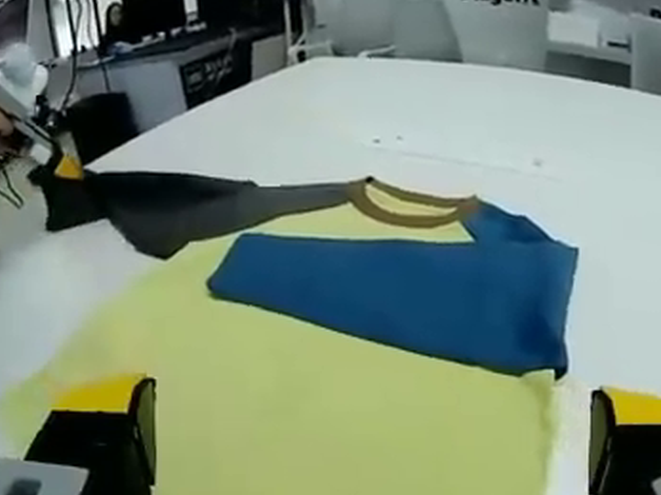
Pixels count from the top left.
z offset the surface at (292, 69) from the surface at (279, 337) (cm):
76
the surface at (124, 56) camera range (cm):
218
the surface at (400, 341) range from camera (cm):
27
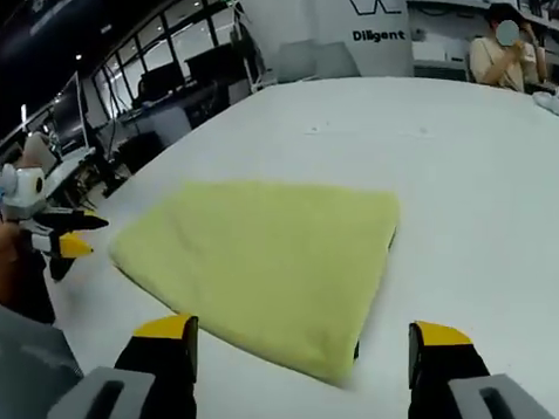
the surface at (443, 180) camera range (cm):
28
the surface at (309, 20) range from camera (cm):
192
